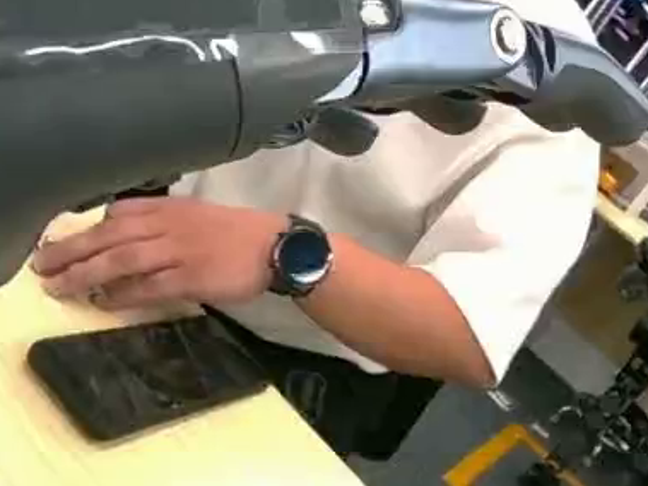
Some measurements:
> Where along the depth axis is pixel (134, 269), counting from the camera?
0.530 m
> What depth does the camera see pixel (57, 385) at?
0.457 m
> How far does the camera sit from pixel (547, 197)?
0.640 m
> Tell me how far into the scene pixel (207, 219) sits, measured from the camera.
0.562 m
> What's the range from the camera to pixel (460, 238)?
0.642 m
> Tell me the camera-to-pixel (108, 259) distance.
0.531 m
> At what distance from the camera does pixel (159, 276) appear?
0.542 m
